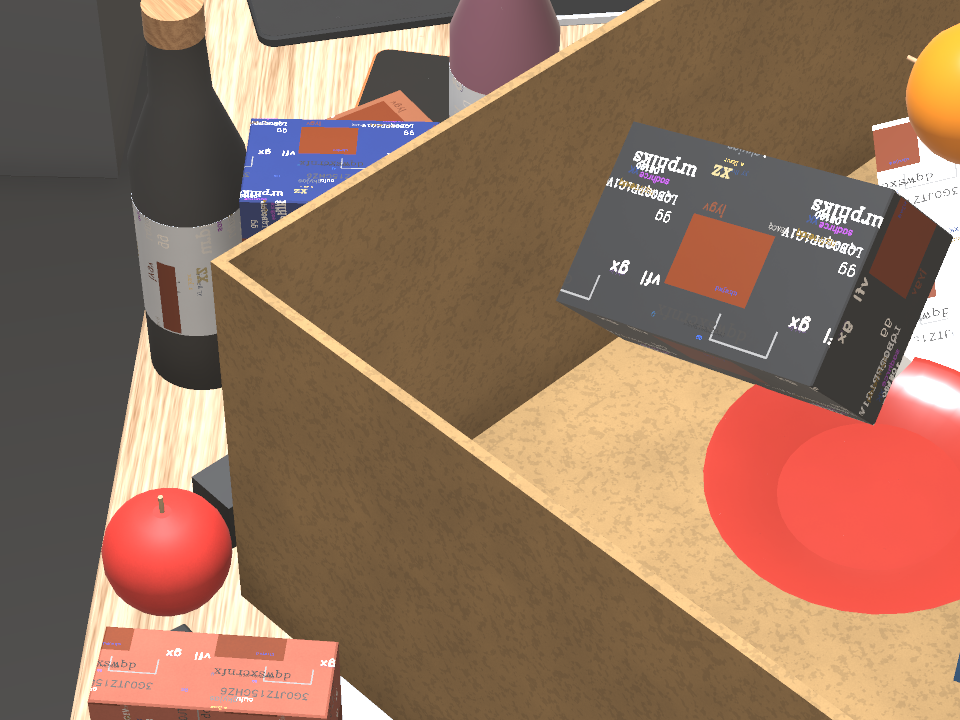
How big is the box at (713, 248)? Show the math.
Physical size ≈ 16.4 cm
Edges: (596, 208), (918, 319)
Size in the image = √((918 − 596)² + (319 − 208)²) = 341 px
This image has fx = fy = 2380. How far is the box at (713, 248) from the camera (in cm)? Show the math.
Depth = focal length × physical size / size in the image = 2380 × 16.4 / 341 = 114.5 cm
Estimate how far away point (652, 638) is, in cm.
90.8
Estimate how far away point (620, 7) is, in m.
1.518
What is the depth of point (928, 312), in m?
1.211
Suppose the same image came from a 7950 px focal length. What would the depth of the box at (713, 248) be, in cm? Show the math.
Depth = focal length × physical size / size in the image = 7950 × 16.4 / 341 = 382.3 cm
